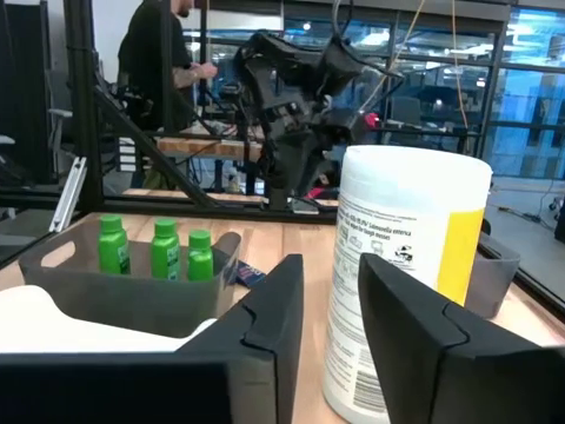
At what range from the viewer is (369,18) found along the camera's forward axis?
4298 millimetres

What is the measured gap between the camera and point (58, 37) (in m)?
3.581

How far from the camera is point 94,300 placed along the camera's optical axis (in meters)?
0.359

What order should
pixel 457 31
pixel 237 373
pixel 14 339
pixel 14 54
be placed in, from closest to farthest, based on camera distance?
1. pixel 237 373
2. pixel 14 339
3. pixel 14 54
4. pixel 457 31

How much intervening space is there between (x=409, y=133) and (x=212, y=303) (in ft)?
14.267

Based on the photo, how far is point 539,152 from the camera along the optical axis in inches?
170.06

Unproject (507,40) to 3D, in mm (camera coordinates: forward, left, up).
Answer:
(4125, -2527, 1920)

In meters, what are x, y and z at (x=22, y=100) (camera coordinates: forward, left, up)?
(3.510, 2.314, 0.995)

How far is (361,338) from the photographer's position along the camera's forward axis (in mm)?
278

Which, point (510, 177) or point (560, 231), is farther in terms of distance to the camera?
point (510, 177)

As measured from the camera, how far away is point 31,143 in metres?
3.561

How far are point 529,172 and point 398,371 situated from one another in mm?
5239

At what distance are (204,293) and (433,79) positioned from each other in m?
4.623

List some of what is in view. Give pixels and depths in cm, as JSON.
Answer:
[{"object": "person", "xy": [144, 51], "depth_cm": 185.4}]

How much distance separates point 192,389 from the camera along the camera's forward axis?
35mm

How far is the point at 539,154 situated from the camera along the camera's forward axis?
14.195ft

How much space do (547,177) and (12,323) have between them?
527.5 cm

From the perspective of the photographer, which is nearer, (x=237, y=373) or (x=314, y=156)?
(x=237, y=373)
